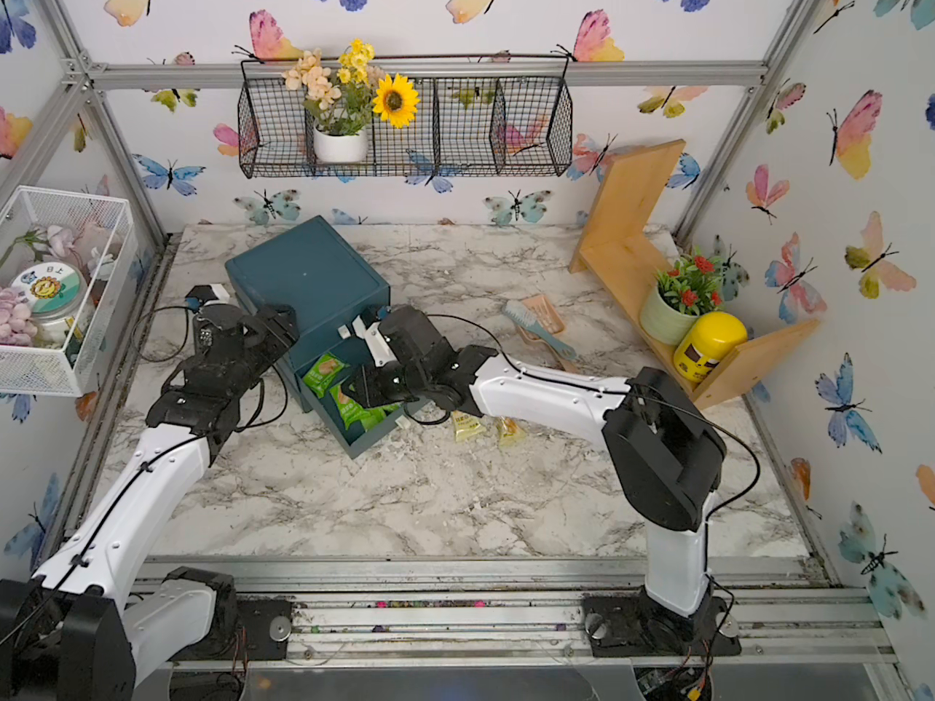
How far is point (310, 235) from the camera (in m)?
0.924
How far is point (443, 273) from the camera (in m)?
1.160
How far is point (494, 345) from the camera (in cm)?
104.8
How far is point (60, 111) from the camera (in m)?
0.871
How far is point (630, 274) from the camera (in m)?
1.066
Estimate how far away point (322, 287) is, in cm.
85.1
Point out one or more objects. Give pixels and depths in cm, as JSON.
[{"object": "white pot with flowers", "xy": [350, 145], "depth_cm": 94.2}, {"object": "round green tin", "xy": [49, 287], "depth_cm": 66.7}, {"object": "wooden zigzag shelf", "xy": [613, 247], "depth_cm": 110.2}]
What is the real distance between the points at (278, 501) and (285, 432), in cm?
11.5
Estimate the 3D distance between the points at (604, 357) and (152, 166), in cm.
97.4
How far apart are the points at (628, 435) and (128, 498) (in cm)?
44.5
